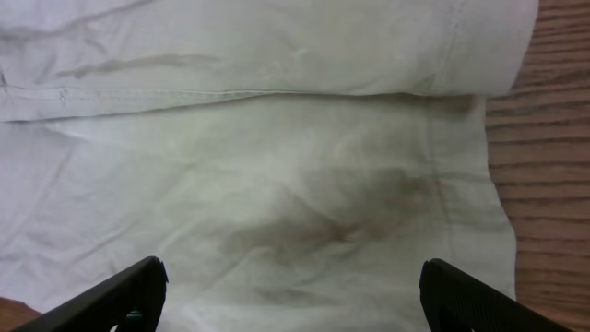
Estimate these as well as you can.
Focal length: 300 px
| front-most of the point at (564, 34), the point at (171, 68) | the point at (564, 34) |
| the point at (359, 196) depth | 0.177 m |
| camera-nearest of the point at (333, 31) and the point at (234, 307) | the point at (333, 31) |
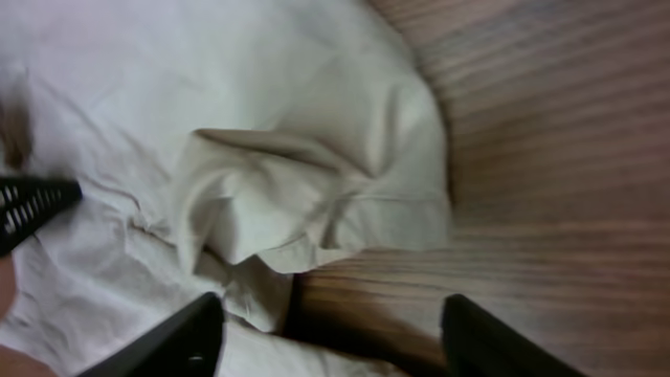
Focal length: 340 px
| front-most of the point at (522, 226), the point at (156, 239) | the point at (522, 226) |
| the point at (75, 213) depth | 0.345 m |
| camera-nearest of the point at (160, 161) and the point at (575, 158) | the point at (575, 158) |
